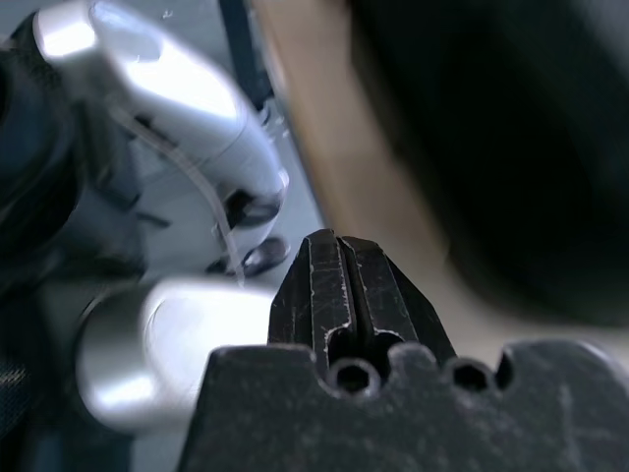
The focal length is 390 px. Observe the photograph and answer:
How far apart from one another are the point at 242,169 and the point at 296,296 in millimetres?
449

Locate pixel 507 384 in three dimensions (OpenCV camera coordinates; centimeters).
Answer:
(2.4, 1.9, 4.8)

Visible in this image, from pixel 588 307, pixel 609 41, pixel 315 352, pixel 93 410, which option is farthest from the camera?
pixel 93 410

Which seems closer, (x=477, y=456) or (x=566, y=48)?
(x=477, y=456)

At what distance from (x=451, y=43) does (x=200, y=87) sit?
0.298 meters

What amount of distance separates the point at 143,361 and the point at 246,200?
0.365 metres

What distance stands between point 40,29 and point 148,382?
10.24 inches

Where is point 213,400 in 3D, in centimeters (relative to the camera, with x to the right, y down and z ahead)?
(-1.2, 2.1, 4.7)

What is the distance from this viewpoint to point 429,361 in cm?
5.2

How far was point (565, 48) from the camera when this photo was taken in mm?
122

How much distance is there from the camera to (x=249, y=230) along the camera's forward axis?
2.233 ft

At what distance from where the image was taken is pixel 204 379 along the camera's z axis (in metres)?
0.050

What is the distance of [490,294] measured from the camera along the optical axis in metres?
0.154

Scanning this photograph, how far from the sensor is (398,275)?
0.248 ft

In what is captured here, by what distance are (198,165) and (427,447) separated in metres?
0.454

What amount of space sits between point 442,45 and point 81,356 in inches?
10.68

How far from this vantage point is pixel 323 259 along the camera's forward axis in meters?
0.078

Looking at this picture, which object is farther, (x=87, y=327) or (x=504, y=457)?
(x=87, y=327)

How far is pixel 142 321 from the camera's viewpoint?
0.263m

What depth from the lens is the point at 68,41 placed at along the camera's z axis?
28.5cm

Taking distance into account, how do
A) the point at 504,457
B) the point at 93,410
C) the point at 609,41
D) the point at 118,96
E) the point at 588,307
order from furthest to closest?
1. the point at 118,96
2. the point at 93,410
3. the point at 588,307
4. the point at 609,41
5. the point at 504,457

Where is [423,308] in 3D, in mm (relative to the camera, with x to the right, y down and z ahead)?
(20, 14, 69)

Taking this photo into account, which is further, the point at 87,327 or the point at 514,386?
the point at 87,327
